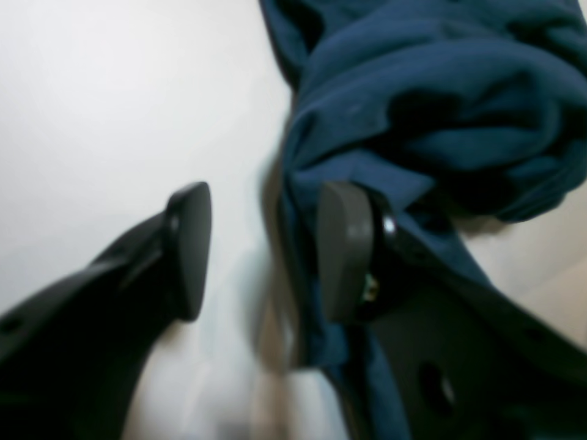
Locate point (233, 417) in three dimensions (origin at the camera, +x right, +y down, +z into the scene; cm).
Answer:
(-2.7, 8.8, 14.6)

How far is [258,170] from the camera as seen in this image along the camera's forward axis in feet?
0.495

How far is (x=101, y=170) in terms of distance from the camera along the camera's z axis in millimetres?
117

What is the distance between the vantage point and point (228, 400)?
144 mm

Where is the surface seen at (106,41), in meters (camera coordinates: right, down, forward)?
(-0.069, -0.065, 0.117)

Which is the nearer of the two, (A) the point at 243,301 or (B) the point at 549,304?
(A) the point at 243,301

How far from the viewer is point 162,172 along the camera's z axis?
0.423 feet

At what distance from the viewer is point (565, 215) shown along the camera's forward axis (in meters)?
0.316

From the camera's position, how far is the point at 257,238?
15.1 centimetres

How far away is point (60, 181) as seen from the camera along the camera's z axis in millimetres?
111

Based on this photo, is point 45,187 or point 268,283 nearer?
point 45,187

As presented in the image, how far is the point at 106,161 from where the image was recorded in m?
0.118

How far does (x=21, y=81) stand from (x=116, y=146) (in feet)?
0.115

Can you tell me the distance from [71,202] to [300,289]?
0.338ft

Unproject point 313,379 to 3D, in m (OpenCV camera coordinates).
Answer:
(0.010, 0.080, 0.166)

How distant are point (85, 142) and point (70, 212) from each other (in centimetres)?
2.6

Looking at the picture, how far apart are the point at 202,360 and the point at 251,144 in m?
0.096

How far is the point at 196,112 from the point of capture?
13.5cm

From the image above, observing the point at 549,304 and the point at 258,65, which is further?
the point at 549,304

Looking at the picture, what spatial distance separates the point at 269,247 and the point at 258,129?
2.13 inches

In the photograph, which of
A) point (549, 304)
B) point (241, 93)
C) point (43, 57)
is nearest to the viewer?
point (43, 57)

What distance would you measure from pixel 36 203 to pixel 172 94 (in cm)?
6.4

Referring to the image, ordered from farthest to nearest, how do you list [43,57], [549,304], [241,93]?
[549,304]
[241,93]
[43,57]
